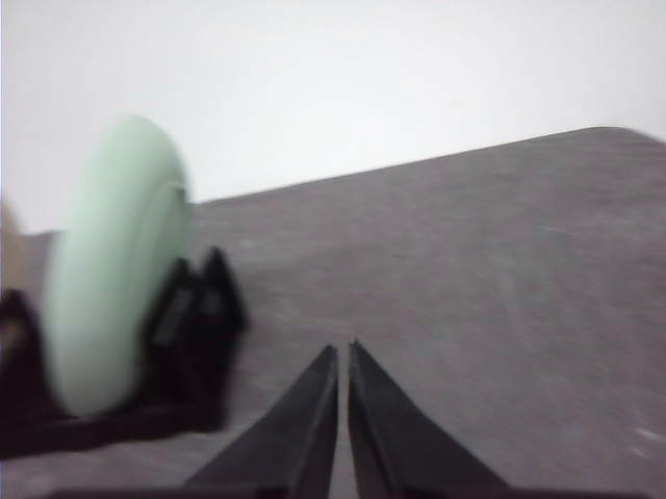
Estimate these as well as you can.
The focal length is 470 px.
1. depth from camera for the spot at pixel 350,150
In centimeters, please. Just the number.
71.1
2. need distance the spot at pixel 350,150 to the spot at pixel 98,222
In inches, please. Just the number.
20.1
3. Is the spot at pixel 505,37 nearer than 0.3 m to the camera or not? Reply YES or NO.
NO.
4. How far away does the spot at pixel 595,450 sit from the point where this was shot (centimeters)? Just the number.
24.7
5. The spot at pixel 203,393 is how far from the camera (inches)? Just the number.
11.8
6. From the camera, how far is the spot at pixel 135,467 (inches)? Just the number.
11.6
